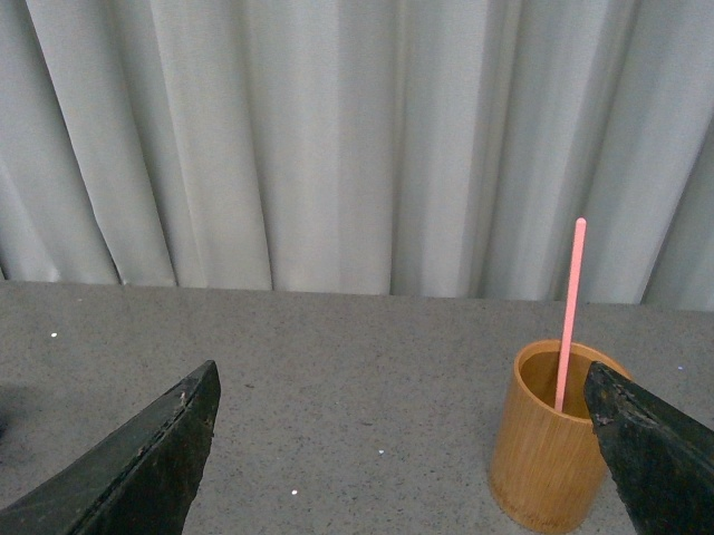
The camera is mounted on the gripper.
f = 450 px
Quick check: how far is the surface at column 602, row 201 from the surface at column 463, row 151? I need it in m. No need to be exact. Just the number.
0.21
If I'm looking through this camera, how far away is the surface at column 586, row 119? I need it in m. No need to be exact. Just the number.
0.50
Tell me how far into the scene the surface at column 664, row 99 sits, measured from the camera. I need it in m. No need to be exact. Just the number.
0.50
